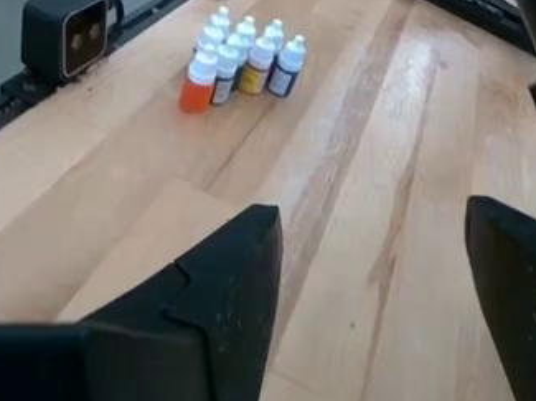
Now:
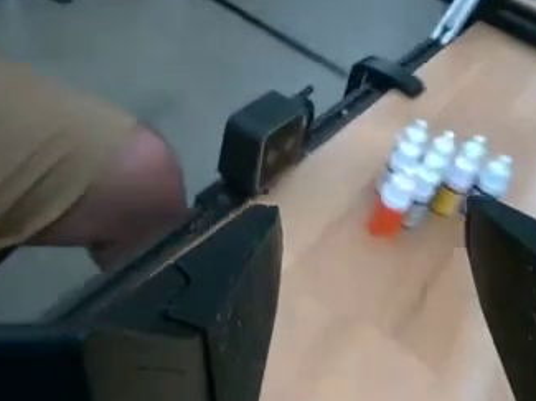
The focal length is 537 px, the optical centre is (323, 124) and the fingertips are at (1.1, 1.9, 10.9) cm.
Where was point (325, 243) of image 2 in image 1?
[137, 123]
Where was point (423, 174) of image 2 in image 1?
[223, 51]
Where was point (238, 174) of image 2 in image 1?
[43, 63]
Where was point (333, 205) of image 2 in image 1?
[144, 89]
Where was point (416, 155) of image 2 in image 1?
[219, 38]
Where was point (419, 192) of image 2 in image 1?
[222, 69]
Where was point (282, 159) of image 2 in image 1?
[88, 45]
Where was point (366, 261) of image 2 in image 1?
[177, 134]
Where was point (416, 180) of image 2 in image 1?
[217, 56]
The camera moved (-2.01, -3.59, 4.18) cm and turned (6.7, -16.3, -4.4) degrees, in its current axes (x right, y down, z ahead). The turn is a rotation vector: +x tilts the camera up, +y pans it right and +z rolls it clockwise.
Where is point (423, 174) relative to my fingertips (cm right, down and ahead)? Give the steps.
Same point in image 1: (223, 51)
Lens distortion: small
With the camera's turn undone = (223, 51) rotated by (-6.7, 16.3, 4.4) degrees = (381, 114)
Shift in y = 114 - 174 = -60 px
Pixels from centre = 114 - 124 = -10 px
Depth = (focal length × move down - pixels from centre × move ahead) / shift = (537 × (-3.59) - (-10) × 4.18) / (-60) = (-1927.83 - (-41.8)) / (-60) = -1886.03 / (-60) = 31.4 cm
Right of the camera = (x - centre x) × depth / focal length = (423 - 323) × 31.4 / 537 = 5.8 cm
Down from the camera = (y - centre y) × depth / focal length = (174 - 124) × 31.4 / 537 = 2.9 cm
From the fingertips = (right, down, depth) - fingertips = (5.8, 2.9, 31.4) - (1.1, 1.9, 10.9) = (4.7, 1.0, 20.5) cm
Between the fingers? no
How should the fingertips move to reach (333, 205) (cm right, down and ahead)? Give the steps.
Same point in image 1: (144, 89)
Lens distortion: small
With the camera's turn undone = (144, 89) rotated by (-6.7, 16.3, 4.4) degrees = (304, 145)
Shift in y = 145 - 205 = -60 px
Pixels from centre = 145 - 124 = 21 px
Depth = (focal length × move down - pixels from centre × move ahead) / shift = (537 × (-3.59) - 21 × 4.18) / (-60) = (-1927.83 - 87.78) / (-60) = -2015.61 / (-60) = 33.6 cm
Right of the camera = (x - centre x) × depth / focal length = (333 - 323) × 33.6 / 537 = 0.6 cm
Down from the camera = (y - centre y) × depth / focal length = (205 - 124) × 33.6 / 537 = 5.1 cm
From the fingertips = (right, down, depth) - fingertips = (0.6, 5.1, 33.6) - (1.1, 1.9, 10.9) = (-0.5, 3.2, 22.7) cm
Between the fingers? no
